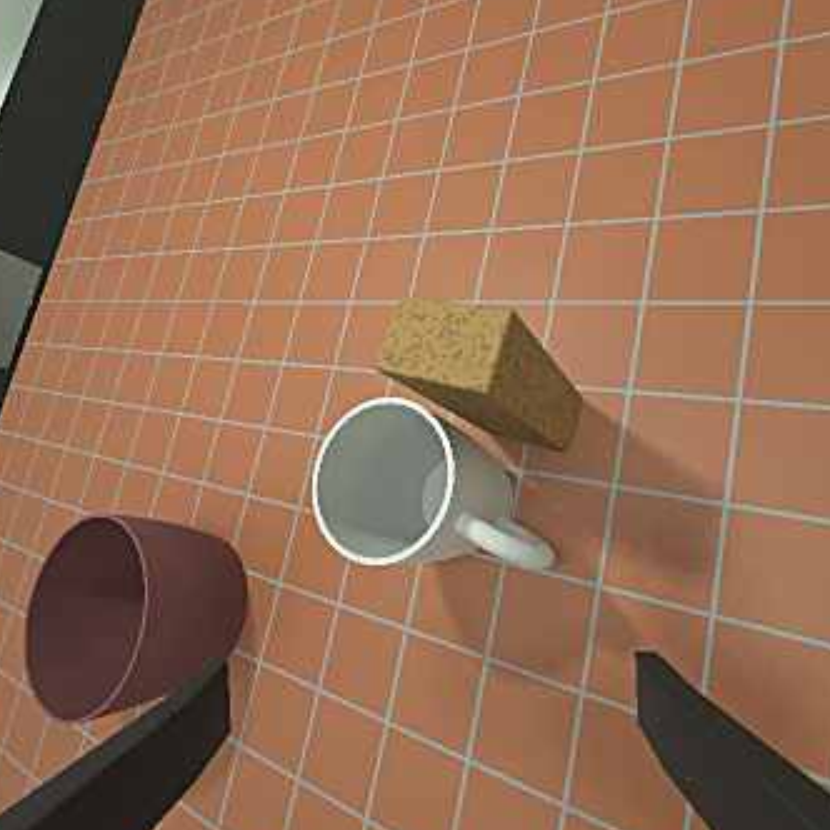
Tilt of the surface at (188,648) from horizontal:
84 deg
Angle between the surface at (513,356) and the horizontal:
90 deg
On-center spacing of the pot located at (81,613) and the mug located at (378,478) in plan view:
9.1 in
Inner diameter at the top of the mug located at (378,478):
2.7 in
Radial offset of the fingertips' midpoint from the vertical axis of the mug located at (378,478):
3.6 in
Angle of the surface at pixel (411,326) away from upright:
90 deg
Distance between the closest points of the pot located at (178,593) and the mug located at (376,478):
5.2 in
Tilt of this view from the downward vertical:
33 deg
